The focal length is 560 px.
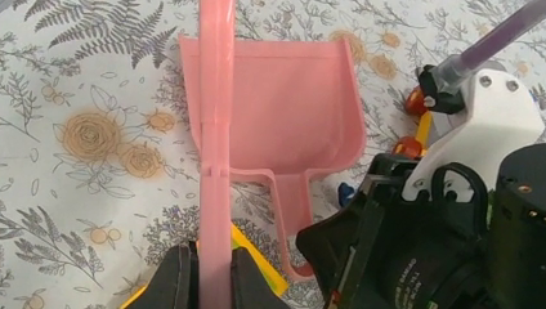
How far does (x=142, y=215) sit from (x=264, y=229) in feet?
0.309

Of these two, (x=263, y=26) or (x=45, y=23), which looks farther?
(x=263, y=26)

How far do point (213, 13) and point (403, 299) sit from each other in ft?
0.661

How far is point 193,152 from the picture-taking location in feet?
1.409

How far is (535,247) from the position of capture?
0.637ft

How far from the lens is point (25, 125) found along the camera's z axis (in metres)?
0.387

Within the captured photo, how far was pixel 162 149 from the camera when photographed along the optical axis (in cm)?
42.0

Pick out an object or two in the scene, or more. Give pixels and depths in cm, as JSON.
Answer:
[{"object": "thin pink flat sweeper", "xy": [218, 61], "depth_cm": 12.6}]

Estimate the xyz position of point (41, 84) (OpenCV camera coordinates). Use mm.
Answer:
(-175, -53, 407)

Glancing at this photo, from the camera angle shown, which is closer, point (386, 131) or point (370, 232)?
point (370, 232)

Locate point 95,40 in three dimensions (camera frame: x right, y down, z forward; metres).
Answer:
(-0.144, -0.092, 0.442)

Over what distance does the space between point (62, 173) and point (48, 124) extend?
41mm

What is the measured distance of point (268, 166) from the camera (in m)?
0.444

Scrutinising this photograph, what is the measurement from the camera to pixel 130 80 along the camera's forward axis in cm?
43.8

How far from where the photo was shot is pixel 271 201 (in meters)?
0.436

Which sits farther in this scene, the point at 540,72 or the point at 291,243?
the point at 540,72

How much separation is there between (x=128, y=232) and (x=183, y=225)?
4.1cm

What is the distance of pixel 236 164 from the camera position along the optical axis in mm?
435
